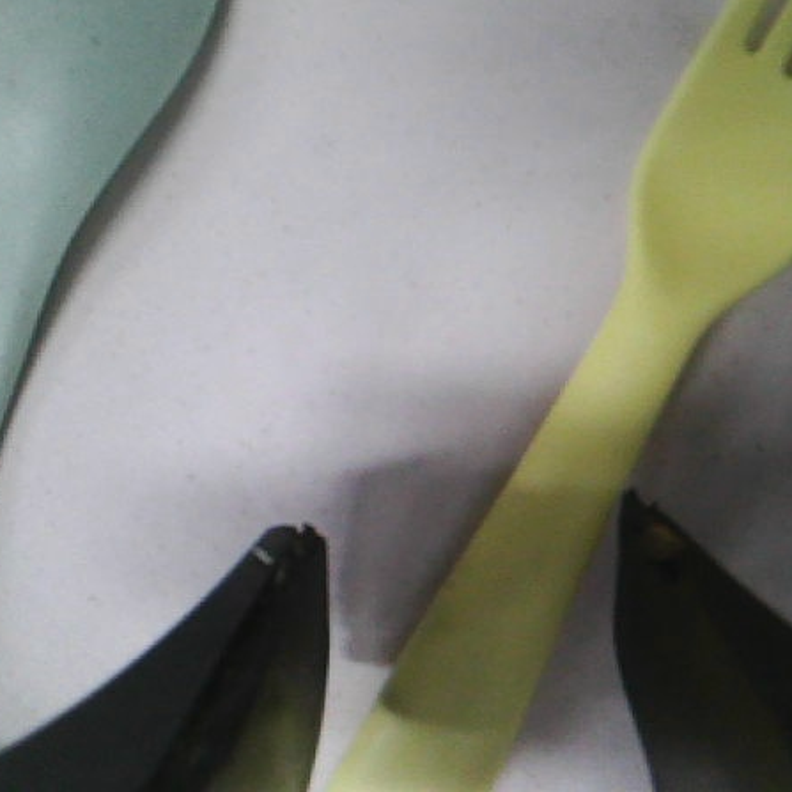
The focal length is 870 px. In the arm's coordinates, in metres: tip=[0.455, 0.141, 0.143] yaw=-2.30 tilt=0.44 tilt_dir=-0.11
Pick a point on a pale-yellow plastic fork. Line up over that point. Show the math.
Pale-yellow plastic fork: at (757, 144)
Going straight down, the gripper lands at: (489, 567)
Offset right in the image ≈ 0.038 m
Offset up in the image ≈ 0.058 m
Image right, in the arm's axes = (cos(yaw), sin(yaw)) = (cos(-2.30), sin(-2.30)) = (-0.666, -0.746)
Image up, in the arm's axes = (-sin(yaw), cos(yaw)) = (0.746, -0.666)
Move = offset right * image right + offset up * image up = 0.038 * (-0.666, -0.746) + 0.058 * (0.746, -0.666) = (0.018, -0.067) m
Target = tip + move = (0.455, 0.141) + (0.018, -0.067) = (0.473, 0.074) m
Distance to move = sqrt(0.018^2 + (-0.067)^2) = 0.069 m
Already lined up (within 0.02 m)? 0.069 >= 0.02, so no
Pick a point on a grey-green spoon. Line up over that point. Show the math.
Grey-green spoon: at (87, 31)
Going straight down, the gripper lands at: (489, 567)
Offset right in the image ≈ -0.056 m
Offset up in the image ≈ 0.080 m
Image right, in the arm's axes = (cos(yaw), sin(yaw)) = (cos(-2.30), sin(-2.30)) = (-0.666, -0.746)
Image up, in the arm's axes = (-sin(yaw), cos(yaw)) = (0.746, -0.666)
Move = offset right * image right + offset up * image up = -0.056 * (-0.666, -0.746) + 0.080 * (0.746, -0.666) = (0.097, -0.012) m
Target = tip + move = (0.455, 0.141) + (0.097, -0.012) = (0.552, 0.129) m
Distance to move = sqrt(0.097^2 + (-0.012)^2) = 0.098 m
Already lined up (within 0.02 m)? 0.098 >= 0.02, so no
